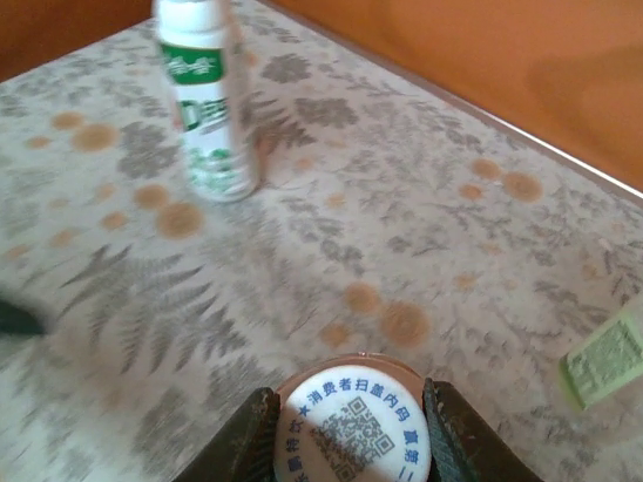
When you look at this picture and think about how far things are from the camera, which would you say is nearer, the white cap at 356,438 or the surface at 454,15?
the white cap at 356,438

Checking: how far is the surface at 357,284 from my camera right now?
14.8 inches

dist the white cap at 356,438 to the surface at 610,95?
19.5 inches

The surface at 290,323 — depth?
13.9 inches

